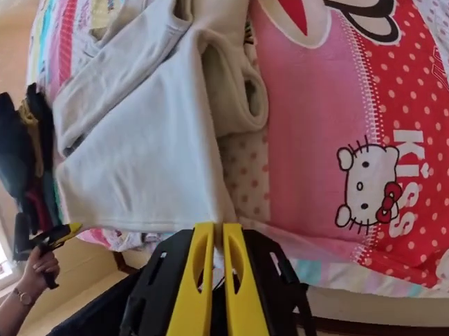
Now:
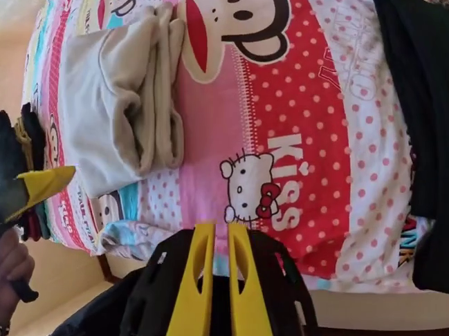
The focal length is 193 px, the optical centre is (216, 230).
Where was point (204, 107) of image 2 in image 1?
[310, 76]
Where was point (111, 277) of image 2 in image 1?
[125, 268]
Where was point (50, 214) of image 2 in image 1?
[63, 206]
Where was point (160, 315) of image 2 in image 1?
on the gripper
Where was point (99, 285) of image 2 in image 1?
[110, 275]
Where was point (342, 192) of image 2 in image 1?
out of view
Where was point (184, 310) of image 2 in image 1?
on the gripper
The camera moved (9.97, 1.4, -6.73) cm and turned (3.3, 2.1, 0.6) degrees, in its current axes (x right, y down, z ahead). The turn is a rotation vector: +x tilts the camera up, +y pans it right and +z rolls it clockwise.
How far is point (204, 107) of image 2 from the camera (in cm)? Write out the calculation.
In image 1: (310, 76)
Lens distortion: too large to triangulate
Depth by eye ≈ 21.8 cm
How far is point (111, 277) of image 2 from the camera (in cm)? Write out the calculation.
In image 1: (125, 268)
Lens distortion: too large to triangulate
Depth by eye ≈ 170.2 cm
